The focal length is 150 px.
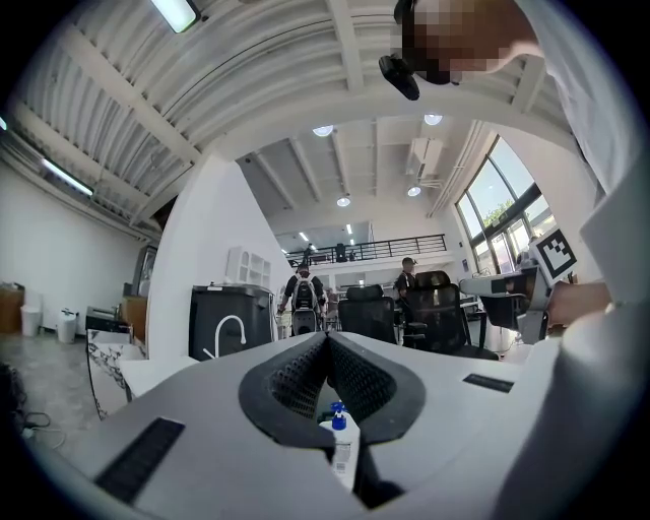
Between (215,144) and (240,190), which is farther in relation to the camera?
(240,190)

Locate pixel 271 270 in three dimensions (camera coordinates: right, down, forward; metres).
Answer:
(-1.292, 0.327, 3.696)

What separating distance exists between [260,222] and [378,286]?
3098 mm

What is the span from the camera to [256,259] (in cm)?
286.4

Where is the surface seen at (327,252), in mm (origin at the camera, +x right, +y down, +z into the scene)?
(195, -256, 7465)

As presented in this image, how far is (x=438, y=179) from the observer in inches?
213.98

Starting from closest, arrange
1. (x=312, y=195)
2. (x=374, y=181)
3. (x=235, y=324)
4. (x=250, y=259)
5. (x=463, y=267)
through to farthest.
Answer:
(x=235, y=324) → (x=250, y=259) → (x=463, y=267) → (x=374, y=181) → (x=312, y=195)

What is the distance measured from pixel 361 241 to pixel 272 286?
5.54 meters

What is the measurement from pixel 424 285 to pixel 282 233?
708.0cm

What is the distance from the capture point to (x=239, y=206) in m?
2.75

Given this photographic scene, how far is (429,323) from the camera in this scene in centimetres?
116.9

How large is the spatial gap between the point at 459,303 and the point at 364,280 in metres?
6.11

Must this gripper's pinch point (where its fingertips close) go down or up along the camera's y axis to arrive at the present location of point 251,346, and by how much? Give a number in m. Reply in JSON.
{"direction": "down", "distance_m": 0.592}

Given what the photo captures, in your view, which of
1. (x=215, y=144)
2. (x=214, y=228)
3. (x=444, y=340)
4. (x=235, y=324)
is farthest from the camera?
(x=214, y=228)

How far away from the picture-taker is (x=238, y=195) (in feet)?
8.96

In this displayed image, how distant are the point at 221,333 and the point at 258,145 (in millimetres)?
1709

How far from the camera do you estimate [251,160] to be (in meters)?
4.69

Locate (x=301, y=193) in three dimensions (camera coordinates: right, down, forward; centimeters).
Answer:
(-108.8, -312.4, 708.4)

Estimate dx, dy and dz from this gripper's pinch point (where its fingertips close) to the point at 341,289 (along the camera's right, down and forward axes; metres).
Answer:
(0.872, 1.516, 7.160)

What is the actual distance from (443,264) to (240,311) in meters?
7.99

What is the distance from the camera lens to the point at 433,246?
6311 millimetres

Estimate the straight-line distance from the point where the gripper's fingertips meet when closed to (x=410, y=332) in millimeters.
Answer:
1137

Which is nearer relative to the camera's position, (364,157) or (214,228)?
(214,228)

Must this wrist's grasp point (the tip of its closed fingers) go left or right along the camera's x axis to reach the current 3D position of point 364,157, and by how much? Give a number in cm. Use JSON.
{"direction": "right", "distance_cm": 160.5}

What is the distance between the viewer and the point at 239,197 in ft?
9.04

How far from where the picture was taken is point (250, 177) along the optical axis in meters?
5.24
